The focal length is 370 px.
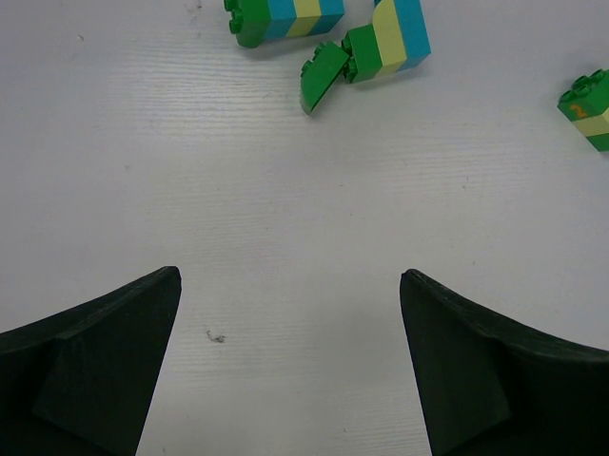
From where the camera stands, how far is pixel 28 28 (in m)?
0.285

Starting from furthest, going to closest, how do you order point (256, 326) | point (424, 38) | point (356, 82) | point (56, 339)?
point (256, 326), point (356, 82), point (424, 38), point (56, 339)

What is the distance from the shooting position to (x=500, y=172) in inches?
12.49

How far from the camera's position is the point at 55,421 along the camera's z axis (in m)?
0.075

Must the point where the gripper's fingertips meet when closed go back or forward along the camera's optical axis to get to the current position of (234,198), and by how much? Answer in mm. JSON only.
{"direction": "forward", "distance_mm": 160}

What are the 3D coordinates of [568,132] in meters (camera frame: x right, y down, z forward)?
(0.230, -0.087, 0.316)

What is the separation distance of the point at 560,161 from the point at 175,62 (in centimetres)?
33.4

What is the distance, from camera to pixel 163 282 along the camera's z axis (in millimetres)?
131

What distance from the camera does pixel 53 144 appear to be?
297 mm

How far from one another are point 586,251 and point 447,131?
16.8 centimetres

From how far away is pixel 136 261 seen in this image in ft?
1.022

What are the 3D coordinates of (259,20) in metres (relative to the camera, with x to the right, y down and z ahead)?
(-0.028, -0.144, 0.249)

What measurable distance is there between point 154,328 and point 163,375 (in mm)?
233

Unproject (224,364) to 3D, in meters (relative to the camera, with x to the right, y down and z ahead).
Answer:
(-0.067, 0.115, 0.326)

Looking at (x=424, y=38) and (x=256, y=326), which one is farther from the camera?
(x=256, y=326)

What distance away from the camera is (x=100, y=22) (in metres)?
0.287

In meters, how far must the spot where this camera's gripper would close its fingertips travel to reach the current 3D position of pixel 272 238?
0.167

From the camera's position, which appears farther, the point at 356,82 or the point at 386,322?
the point at 386,322

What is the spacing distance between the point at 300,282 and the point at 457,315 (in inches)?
9.06

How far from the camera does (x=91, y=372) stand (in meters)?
0.087

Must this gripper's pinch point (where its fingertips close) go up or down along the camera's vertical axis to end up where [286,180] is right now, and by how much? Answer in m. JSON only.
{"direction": "up", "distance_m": 0.061}

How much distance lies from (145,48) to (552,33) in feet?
1.093

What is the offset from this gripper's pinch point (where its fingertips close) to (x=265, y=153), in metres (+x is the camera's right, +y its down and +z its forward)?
(-0.023, -0.083, 0.157)

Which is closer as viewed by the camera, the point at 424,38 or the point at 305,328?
the point at 424,38

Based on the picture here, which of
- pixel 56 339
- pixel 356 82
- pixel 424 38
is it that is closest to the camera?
pixel 56 339

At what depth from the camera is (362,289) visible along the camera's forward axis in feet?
1.063

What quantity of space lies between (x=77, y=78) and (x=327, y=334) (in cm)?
29.5
